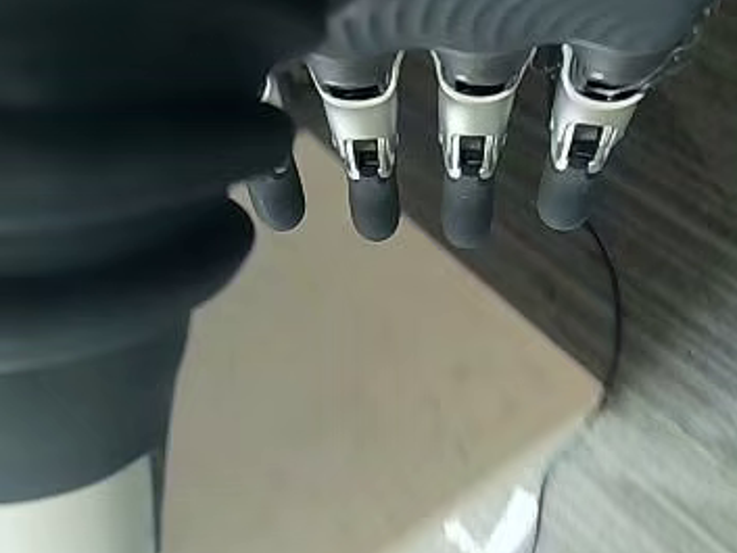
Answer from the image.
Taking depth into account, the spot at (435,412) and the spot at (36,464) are 71.6 centimeters apart.
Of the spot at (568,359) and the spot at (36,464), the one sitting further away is the spot at (568,359).
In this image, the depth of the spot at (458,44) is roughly 9.6 centimeters.
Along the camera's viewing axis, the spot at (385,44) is 9.5 centimeters out.
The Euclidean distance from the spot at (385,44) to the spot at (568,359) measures 83.3 centimeters.
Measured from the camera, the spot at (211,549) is 58.1 centimeters away.
